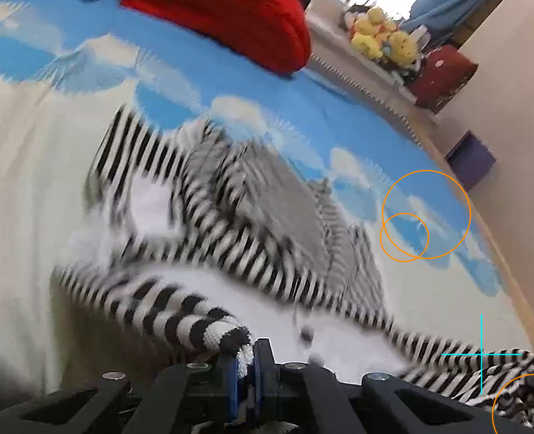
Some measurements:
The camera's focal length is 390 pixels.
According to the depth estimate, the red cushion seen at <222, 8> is 0.9 meters from the camera.
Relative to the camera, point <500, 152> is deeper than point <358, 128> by 0.4 meters.
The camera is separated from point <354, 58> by 1.6 meters.
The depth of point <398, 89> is 1.7 meters.
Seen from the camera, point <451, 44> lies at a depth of 2.0 meters.
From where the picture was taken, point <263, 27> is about 1.0 meters away.
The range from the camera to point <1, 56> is 0.5 meters.
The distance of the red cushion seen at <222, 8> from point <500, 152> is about 1.4 meters.
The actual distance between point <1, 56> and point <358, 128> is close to 1.0 meters.
